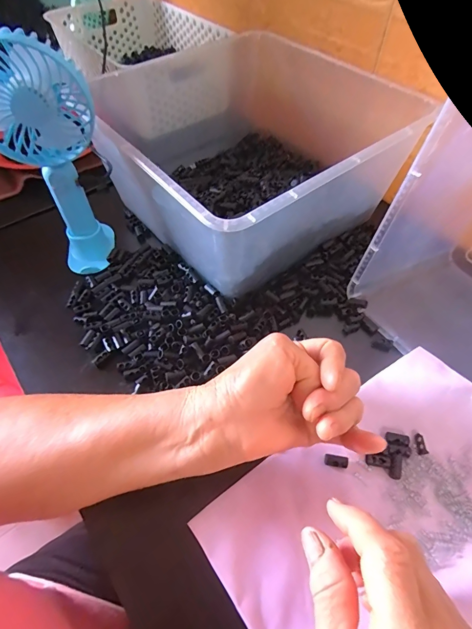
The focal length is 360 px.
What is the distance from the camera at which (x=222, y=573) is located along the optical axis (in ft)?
0.834

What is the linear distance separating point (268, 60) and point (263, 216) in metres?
0.372

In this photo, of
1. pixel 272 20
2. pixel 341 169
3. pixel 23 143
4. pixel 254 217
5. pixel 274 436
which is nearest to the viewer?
pixel 274 436

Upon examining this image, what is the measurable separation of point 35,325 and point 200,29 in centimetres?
59.1

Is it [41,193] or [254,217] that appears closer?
[254,217]

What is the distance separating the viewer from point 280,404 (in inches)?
9.82

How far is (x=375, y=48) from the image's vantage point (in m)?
0.424

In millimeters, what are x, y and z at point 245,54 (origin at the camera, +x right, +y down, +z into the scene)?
(14, -375, 520)

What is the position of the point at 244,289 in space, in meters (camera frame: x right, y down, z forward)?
(0.008, -0.026, 0.370)

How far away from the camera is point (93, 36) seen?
0.722 m

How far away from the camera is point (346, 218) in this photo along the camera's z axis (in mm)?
415

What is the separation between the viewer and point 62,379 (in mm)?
348

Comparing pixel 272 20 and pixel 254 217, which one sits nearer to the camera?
pixel 254 217

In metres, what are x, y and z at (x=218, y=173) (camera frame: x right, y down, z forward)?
(-0.026, -0.205, 0.522)

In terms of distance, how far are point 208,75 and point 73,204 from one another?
1.070 ft

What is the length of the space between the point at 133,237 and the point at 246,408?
0.304m

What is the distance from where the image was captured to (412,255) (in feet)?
1.268

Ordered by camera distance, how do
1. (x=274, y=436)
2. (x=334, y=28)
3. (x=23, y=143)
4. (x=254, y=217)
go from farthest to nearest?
(x=334, y=28) → (x=23, y=143) → (x=254, y=217) → (x=274, y=436)

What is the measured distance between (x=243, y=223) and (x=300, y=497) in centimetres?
21.5

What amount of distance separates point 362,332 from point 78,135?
0.338m

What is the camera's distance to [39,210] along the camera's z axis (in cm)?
48.5

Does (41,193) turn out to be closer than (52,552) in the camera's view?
No

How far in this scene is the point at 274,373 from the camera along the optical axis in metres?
0.244
